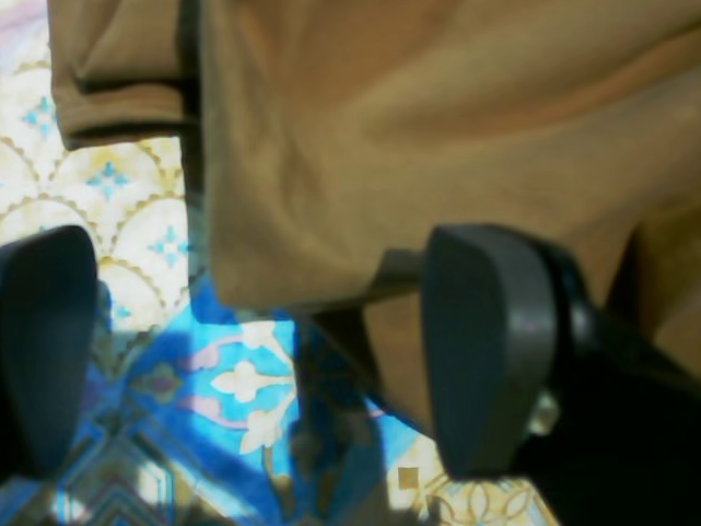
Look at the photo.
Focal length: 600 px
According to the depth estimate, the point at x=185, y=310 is 0.191 m from the camera.
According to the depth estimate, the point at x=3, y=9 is 0.180 m from the camera.
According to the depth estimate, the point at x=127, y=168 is 0.188 m from the camera.
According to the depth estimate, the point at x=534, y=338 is 0.077 m from the camera.
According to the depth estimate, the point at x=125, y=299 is 0.186 m from the camera.
